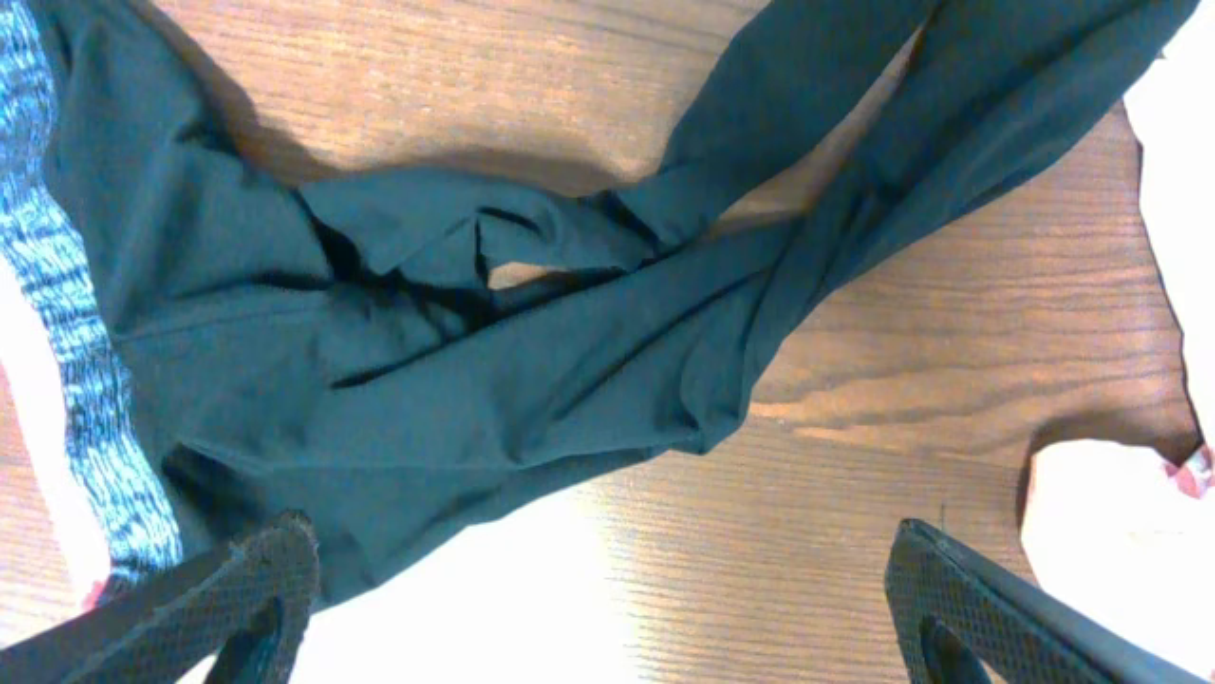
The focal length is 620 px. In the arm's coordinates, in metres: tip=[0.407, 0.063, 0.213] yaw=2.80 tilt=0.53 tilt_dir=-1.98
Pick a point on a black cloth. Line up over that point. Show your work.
Black cloth: pixel (376, 396)
Going straight down, the gripper lands at: (584, 450)
Error right in the picture ~ -0.096 m
Error up in the picture ~ 0.025 m
Picture right, in the arm's axes = (cos(yaw), sin(yaw)) = (cos(2.80), sin(2.80)) = (-0.942, 0.335)
Picture up, in the arm's axes = (-sin(yaw), cos(yaw)) = (-0.335, -0.942)
Move = error right * picture right + error up * picture up = -0.096 * (-0.942, 0.335) + 0.025 * (-0.335, -0.942) = (0.082, -0.056) m
Target = tip + move = (0.407, 0.063) + (0.082, -0.056) = (0.489, 0.007) m
Length of the move = sqrt(0.082**2 + (-0.056)**2) = 0.099 m
Lined up before moving (within 0.02 m)? 0.099 >= 0.02, so no
